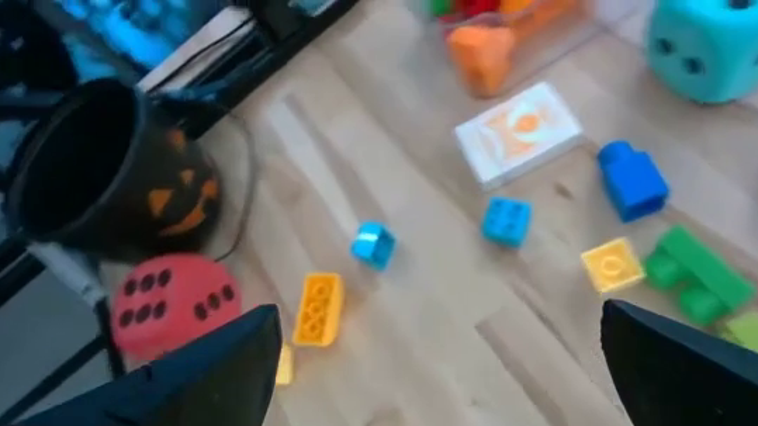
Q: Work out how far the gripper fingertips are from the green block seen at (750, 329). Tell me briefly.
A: It's 10.2 in.
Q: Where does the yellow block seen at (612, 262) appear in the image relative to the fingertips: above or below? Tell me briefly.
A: In the image, the yellow block seen at (612, 262) is above the fingertips.
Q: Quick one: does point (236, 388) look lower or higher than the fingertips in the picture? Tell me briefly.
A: In the picture, point (236, 388) appears lower than the fingertips.
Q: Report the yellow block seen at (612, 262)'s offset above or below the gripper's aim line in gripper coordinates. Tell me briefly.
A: It's 2.7 in down.
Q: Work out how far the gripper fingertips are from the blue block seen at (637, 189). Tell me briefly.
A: It's 10.9 in.
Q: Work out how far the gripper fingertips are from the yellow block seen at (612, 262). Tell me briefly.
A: It's 10.2 in.
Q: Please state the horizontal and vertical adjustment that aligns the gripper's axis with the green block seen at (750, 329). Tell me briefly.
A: You'd move 7.8 in right and 3.4 in down.
